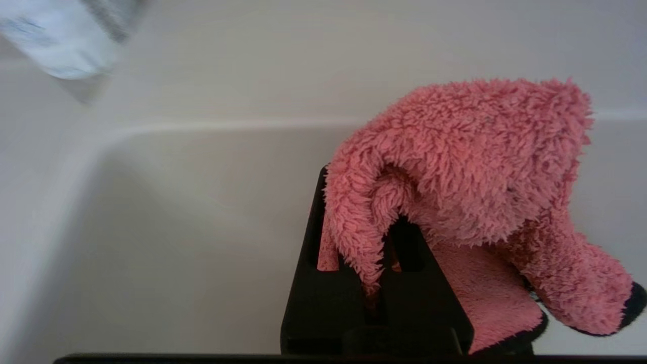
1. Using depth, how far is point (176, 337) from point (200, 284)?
Approximately 2.5 centimetres
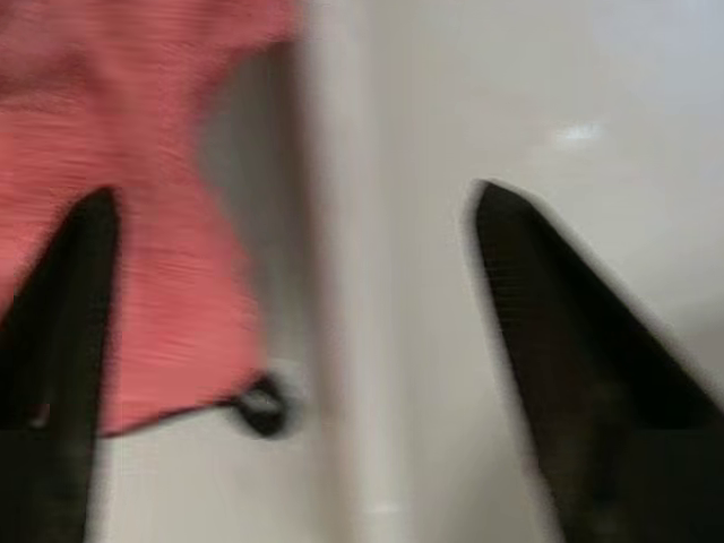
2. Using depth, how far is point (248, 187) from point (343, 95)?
Approximately 7.7 centimetres
